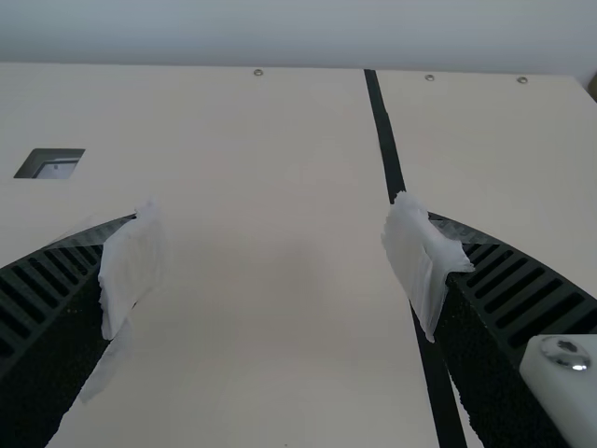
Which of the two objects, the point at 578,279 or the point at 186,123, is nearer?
the point at 578,279

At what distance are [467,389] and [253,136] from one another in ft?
1.346

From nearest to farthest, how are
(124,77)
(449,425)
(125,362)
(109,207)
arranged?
(449,425), (125,362), (109,207), (124,77)

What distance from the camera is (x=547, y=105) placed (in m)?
0.514

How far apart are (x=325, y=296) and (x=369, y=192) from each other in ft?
0.444

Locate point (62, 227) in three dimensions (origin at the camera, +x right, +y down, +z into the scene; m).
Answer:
(-0.236, 0.003, 0.360)

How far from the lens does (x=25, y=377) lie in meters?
0.064

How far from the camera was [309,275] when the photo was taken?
0.334 m

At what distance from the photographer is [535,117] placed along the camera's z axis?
19.46 inches

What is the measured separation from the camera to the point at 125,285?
3.63 inches

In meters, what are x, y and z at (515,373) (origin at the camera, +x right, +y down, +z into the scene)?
(0.037, 0.026, 0.063)

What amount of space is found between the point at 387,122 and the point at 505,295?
1.420 ft

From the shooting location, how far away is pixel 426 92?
20.53 inches

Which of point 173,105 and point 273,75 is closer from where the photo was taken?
point 173,105

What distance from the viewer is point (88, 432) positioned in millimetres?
253

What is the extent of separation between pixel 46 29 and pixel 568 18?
77.9 cm

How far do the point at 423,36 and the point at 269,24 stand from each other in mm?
234

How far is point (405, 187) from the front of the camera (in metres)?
0.406

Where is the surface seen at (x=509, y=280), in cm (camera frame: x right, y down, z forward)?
(4.5, 1.2, 7.8)

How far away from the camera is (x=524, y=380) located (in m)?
0.061

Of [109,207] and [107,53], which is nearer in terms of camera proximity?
[109,207]

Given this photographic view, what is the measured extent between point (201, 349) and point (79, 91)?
420 millimetres

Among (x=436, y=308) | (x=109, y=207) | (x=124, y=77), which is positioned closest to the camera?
(x=436, y=308)
